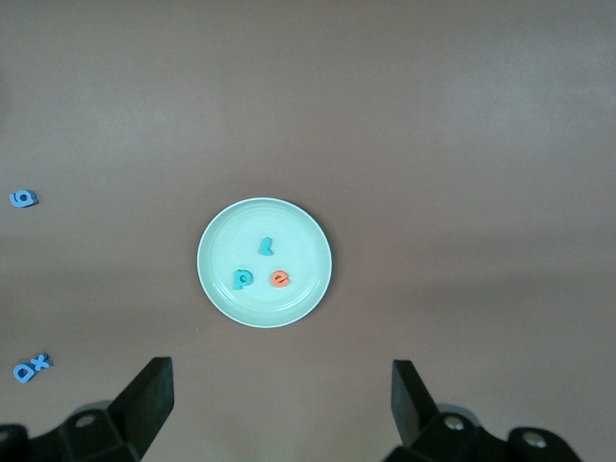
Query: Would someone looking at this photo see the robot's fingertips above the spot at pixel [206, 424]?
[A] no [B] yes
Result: B
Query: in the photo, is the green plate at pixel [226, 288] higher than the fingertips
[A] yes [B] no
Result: A
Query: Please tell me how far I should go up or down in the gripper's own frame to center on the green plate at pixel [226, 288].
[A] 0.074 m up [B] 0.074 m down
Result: B
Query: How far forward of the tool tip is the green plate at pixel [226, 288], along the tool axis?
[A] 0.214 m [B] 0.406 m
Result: B
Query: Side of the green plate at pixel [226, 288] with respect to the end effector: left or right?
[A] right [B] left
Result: B
